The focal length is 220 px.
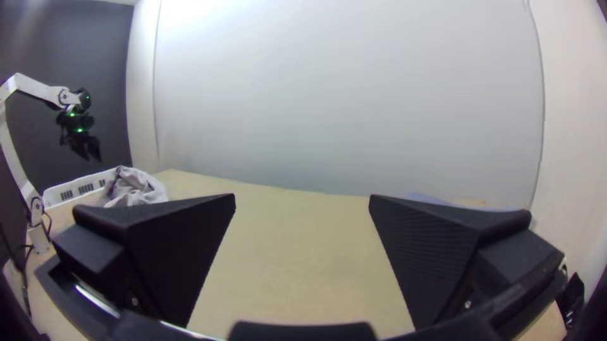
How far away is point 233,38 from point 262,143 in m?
0.46

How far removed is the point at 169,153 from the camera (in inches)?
42.82

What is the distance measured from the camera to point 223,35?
31.94 inches

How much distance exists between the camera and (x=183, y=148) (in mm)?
1014

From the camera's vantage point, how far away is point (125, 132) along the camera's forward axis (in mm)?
1339

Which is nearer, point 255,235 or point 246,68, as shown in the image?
point 255,235

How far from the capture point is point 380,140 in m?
0.64

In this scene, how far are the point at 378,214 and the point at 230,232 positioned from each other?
0.39 meters

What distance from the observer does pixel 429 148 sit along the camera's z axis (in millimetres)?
584

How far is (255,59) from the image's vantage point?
76.5 cm

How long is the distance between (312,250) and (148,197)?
400 millimetres

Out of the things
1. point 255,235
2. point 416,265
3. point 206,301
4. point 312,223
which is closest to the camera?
point 416,265

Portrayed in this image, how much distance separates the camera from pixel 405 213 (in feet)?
0.24

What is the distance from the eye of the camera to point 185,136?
3.263 ft

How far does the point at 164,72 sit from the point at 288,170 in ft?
3.11

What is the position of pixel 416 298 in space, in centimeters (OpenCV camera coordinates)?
(4.2, 5.8, 5.8)

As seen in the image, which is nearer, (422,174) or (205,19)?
(422,174)

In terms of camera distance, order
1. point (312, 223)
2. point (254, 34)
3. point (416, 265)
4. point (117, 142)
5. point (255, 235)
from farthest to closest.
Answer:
point (117, 142)
point (254, 34)
point (312, 223)
point (255, 235)
point (416, 265)

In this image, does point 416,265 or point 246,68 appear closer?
point 416,265

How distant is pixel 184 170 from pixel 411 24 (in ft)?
3.96

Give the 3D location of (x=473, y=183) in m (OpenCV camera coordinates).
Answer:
(0.548, 0.125, 0.535)

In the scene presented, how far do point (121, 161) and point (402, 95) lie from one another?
6.357 ft

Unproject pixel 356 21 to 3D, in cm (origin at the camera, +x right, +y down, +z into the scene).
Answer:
(16.7, -39.7, 60.1)
